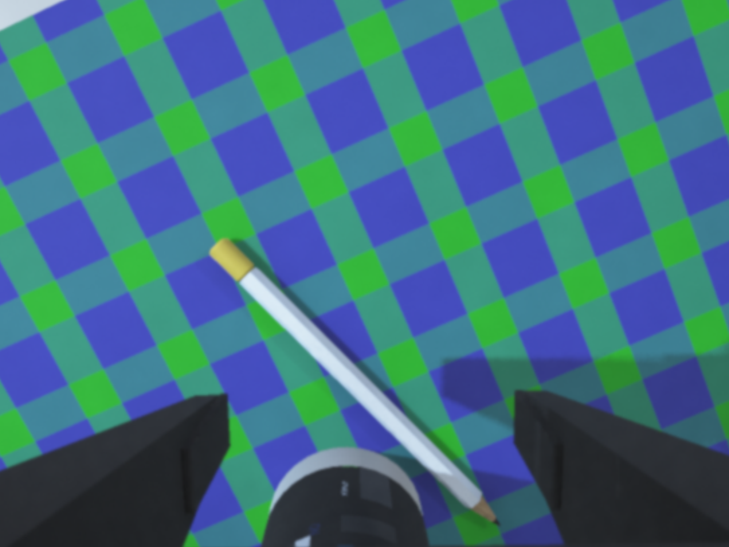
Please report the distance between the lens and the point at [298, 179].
approx. 20.7 centimetres
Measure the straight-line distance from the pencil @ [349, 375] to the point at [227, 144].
approx. 9.0 centimetres
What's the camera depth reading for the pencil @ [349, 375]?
approx. 21.0 centimetres
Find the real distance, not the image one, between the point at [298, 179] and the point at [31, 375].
approx. 11.9 centimetres
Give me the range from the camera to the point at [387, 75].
approx. 20.3 centimetres
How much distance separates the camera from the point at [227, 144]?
approx. 20.5 centimetres
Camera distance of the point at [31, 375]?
approx. 21.5 centimetres
